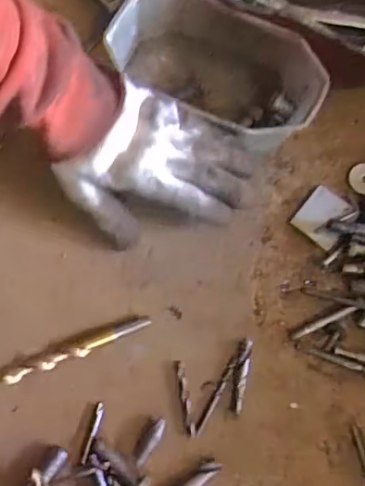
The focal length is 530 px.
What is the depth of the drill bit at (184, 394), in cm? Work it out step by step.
Endpoints: (177, 360), (191, 437)
Physical size ~ 6.4 cm
Apparent size = sqrt((191 - 177)**2 + (437 - 360)**2) = 78 px
Depth = focal length * physical size / apparent size = 530 * 6.4 / 78 = 43.5 cm
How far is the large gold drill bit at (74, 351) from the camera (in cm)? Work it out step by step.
Endpoints: (0, 377), (150, 318)
Physical size ~ 13.5 cm
Apparent size = sqrt((150 - 0)**2 + (377 - 318)**2) = 161 px
Depth = focal length * physical size / apparent size = 530 * 13.5 / 161 = 44.4 cm
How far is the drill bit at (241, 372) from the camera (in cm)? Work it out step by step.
Endpoints: (248, 339), (233, 414)
Physical size ~ 6.3 cm
Apparent size = sqrt((248 - 233)**2 + (414 - 339)**2) = 76 px
Depth = focal length * physical size / apparent size = 530 * 6.3 / 76 = 43.9 cm
